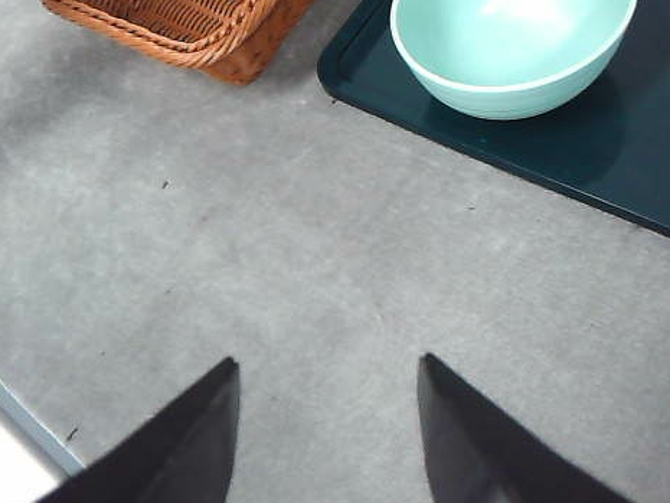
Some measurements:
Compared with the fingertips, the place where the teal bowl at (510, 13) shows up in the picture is higher.
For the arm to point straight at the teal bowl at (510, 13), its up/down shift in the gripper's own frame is 4.7 centimeters up.
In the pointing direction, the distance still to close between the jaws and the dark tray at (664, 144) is 21.6 centimeters.
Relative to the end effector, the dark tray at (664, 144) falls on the right.
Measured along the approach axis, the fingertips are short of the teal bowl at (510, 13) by 29.7 centimeters.
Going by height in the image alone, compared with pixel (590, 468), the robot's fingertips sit higher.
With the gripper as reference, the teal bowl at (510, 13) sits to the right.
